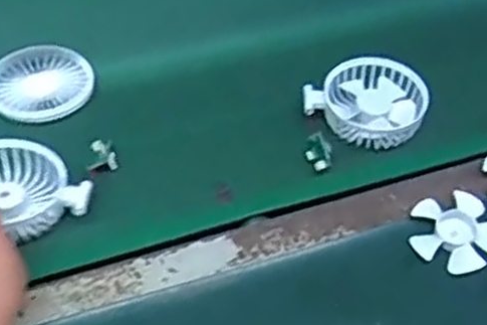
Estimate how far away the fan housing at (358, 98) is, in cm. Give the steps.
Opposite edges: (302, 103), (430, 103)
True size ~ 11.5 cm
Apparent size = 430 - 302 = 128 px
Focal length ~ 740 px
Depth = focal length * true size / apparent size = 740 * 11.5 / 128 = 66.5 cm
